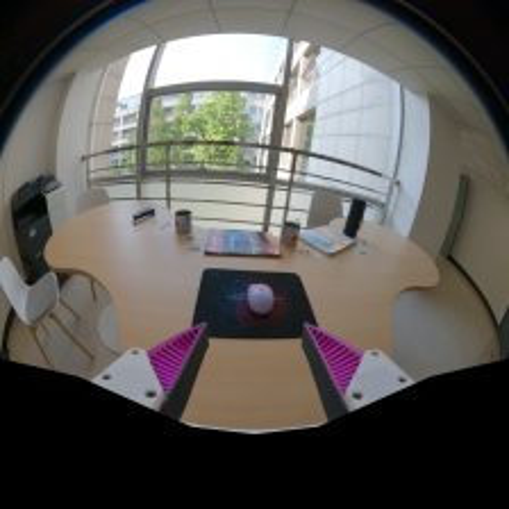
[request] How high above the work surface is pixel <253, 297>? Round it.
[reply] 3 centimeters
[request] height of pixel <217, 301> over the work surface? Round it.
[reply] 0 centimeters
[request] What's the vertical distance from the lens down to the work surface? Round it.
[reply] 36 centimeters
